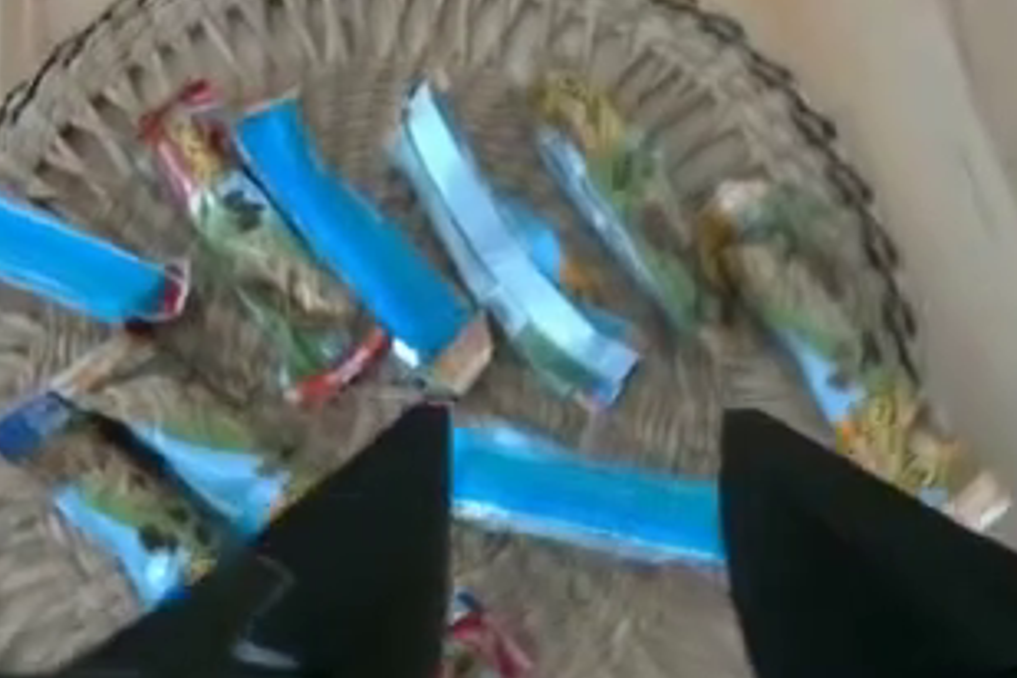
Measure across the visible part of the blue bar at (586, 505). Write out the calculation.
Physical span: about 2.5 cm
Endpoints: (579, 543), (595, 462)
Apparent span = sqrt((595 - 579)^2 + (543 - 462)^2) = 83 px
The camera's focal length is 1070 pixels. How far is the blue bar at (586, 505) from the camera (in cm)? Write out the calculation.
Distance from the camera = focal length * physical span / apparent span = 1070 * 2.5 / 83 = 32.2 cm
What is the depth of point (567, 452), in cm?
35.4
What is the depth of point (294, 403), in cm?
36.2
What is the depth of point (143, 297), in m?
0.367
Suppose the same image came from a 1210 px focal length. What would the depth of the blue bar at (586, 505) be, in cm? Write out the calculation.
Distance from the camera = focal length * physical span / apparent span = 1210 * 2.5 / 83 = 36.4 cm
